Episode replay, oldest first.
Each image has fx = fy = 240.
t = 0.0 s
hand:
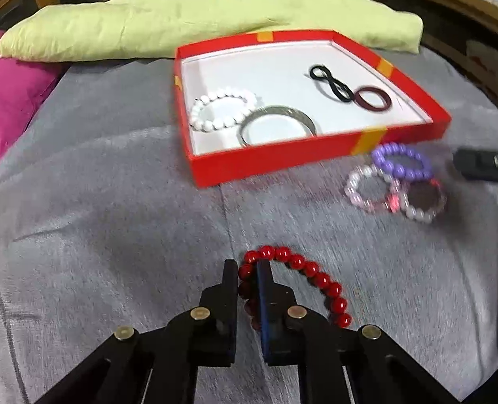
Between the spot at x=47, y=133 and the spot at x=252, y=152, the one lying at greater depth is the spot at x=47, y=133.
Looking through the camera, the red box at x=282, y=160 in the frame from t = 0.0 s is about 169 mm away.
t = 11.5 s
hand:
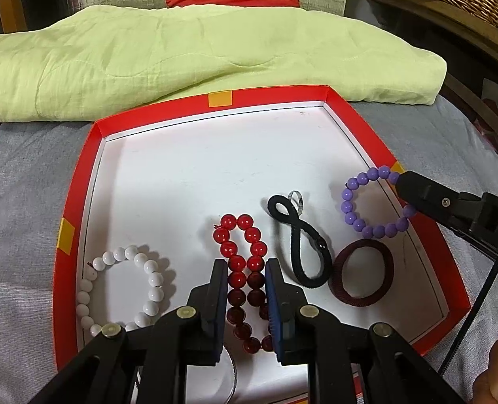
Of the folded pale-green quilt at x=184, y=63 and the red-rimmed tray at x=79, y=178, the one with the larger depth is the folded pale-green quilt.
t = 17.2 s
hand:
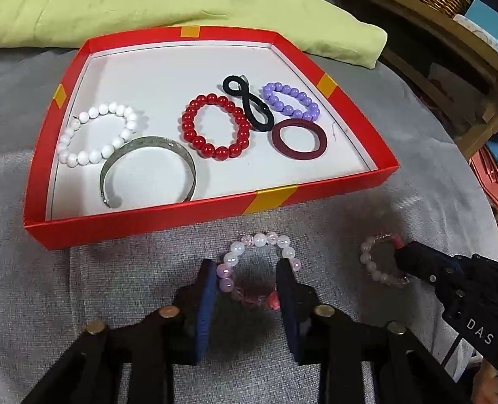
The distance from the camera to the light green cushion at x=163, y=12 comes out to 246 mm.
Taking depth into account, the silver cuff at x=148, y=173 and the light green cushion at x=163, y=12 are 273 mm apart.
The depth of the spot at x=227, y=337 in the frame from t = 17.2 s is 109 mm.
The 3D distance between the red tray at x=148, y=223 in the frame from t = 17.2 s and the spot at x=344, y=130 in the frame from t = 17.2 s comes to 203 mm.
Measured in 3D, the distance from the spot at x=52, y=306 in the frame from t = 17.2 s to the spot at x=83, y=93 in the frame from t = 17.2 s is 193 mm.
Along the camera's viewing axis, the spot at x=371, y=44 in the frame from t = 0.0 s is 370 mm out.
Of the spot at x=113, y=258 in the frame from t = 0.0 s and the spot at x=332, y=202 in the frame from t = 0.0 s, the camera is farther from the spot at x=332, y=202 in the frame from t = 0.0 s.
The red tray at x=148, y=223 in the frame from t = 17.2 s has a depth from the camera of 118 mm.
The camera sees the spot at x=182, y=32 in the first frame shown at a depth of 306 mm.
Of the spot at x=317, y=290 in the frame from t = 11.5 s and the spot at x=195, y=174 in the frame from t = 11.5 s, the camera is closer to the spot at x=317, y=290 in the frame from t = 11.5 s.
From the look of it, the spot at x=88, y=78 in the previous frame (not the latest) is 204 mm from the camera.
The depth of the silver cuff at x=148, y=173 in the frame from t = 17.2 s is 145 mm.
